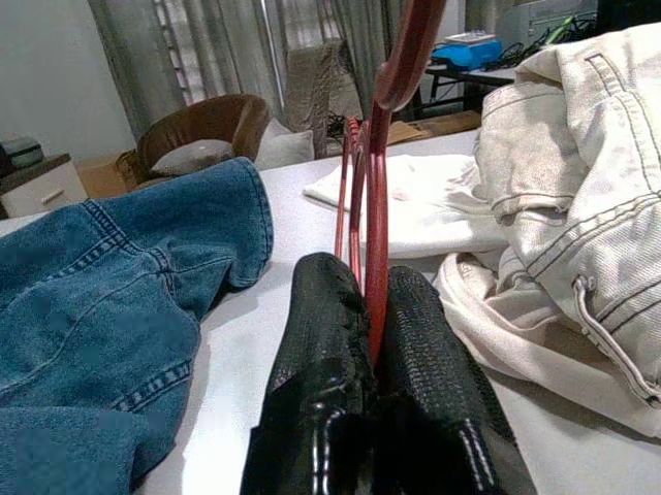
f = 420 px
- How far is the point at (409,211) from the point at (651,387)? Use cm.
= 25.7
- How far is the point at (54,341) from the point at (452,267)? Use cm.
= 25.1
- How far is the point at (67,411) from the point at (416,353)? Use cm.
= 20.2
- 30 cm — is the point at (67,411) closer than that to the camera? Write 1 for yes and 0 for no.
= 1
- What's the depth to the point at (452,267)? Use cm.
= 27.9
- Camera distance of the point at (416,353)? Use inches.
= 2.5
